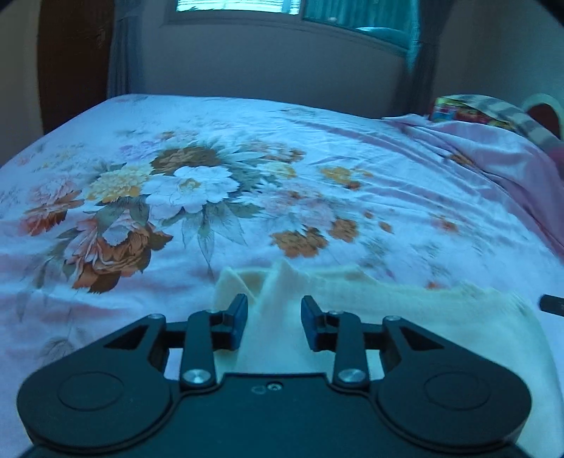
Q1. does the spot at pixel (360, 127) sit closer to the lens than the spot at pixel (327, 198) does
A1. Nope

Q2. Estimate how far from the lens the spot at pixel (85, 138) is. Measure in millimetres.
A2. The scene depth at the spot at pixel (85, 138) is 485 mm.

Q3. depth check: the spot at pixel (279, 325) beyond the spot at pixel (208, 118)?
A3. Nope

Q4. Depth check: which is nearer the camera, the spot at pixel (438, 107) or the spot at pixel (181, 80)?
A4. Between the spot at pixel (181, 80) and the spot at pixel (438, 107), the nearer to the camera turns out to be the spot at pixel (438, 107).

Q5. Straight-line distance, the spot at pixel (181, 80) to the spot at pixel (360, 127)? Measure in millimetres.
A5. The distance separating the spot at pixel (181, 80) and the spot at pixel (360, 127) is roughly 1284 mm.

